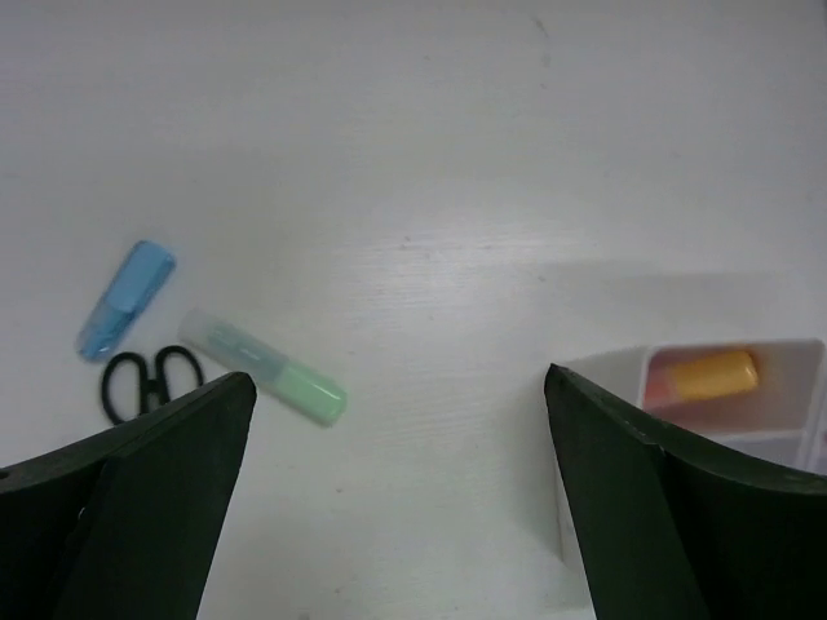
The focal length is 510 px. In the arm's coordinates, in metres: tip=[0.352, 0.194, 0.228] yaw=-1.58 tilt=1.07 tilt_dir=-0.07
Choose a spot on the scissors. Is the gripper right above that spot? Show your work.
Scissors: at (150, 386)
Going straight down, the gripper lands at: (381, 398)
Offset right in the image ≈ -0.147 m
Offset up in the image ≈ 0.008 m
Image right, in the arm's axes = (cos(yaw), sin(yaw)) = (cos(-1.58), sin(-1.58)) = (-0.009, -1.000)
Image up, in the arm's axes = (-sin(yaw), cos(yaw)) = (1.000, -0.009)
Move = offset right × image right + offset up × image up = -0.147 × (-0.009, -1.000) + 0.008 × (1.000, -0.009) = (0.009, 0.147) m
New position = tip + move = (0.352, 0.194) + (0.009, 0.147) = (0.361, 0.341) m
Distance to move = √(0.009² + 0.147²) = 0.147 m
Lined up (within 0.02 m)? 0.147 ≥ 0.02, so no
